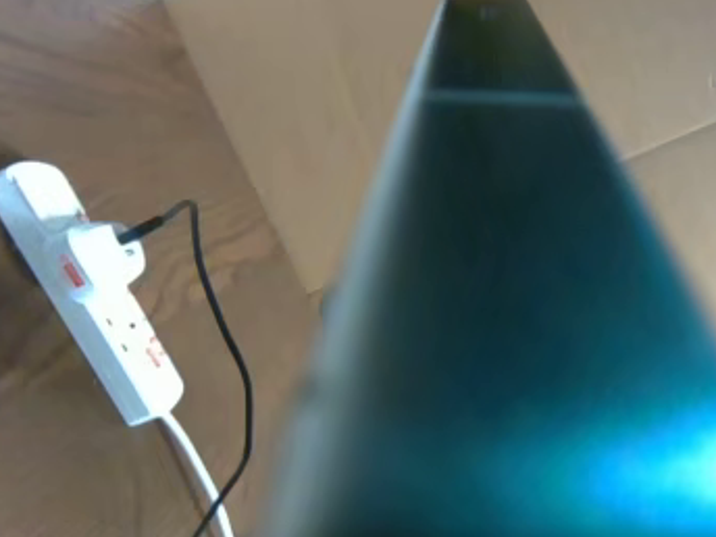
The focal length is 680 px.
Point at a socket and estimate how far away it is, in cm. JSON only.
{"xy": [88, 267], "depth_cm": 46.4}
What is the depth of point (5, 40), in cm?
54.1
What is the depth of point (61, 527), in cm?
43.3
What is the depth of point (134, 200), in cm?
62.8
